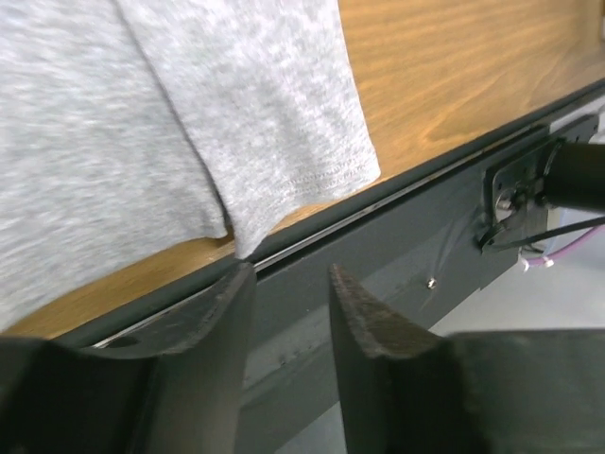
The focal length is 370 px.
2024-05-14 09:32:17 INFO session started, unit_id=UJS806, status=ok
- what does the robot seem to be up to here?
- probably grasping or folding a cloth
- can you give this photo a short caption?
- gripper reaching for grey cloth at a table edge
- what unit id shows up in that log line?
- UJS806
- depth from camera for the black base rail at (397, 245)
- I'd say 26.9 cm.
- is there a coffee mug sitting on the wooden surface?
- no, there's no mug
